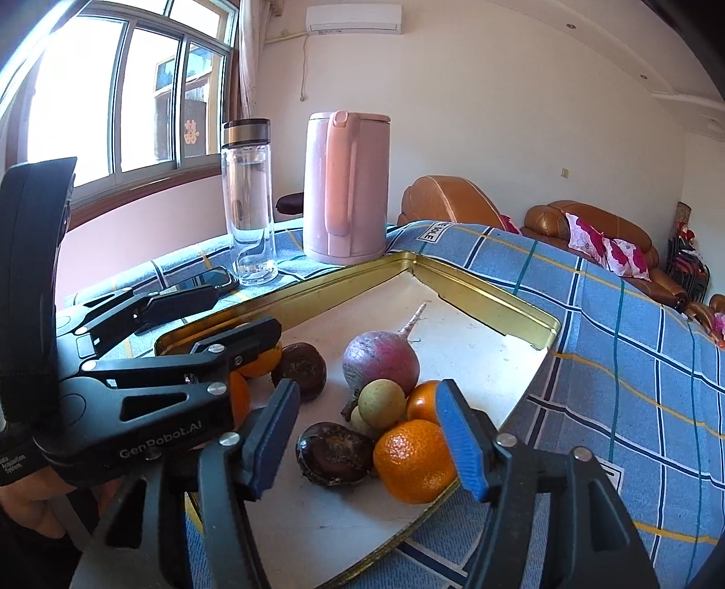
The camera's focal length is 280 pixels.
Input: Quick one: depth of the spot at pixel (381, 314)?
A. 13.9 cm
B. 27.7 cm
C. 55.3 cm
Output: B.
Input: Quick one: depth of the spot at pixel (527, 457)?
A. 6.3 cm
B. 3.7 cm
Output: A.
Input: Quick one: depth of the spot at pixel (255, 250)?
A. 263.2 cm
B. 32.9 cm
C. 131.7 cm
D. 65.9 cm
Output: B.
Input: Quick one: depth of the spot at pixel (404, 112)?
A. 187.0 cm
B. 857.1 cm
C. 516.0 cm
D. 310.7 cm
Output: A.
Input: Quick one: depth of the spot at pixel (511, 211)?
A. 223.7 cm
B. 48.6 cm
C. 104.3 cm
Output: A.
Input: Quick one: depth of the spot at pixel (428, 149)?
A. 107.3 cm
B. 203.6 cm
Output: B.
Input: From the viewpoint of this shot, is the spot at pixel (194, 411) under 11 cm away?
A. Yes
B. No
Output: A.
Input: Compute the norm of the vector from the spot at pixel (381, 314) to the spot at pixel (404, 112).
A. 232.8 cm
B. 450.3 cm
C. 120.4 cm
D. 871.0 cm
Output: A.
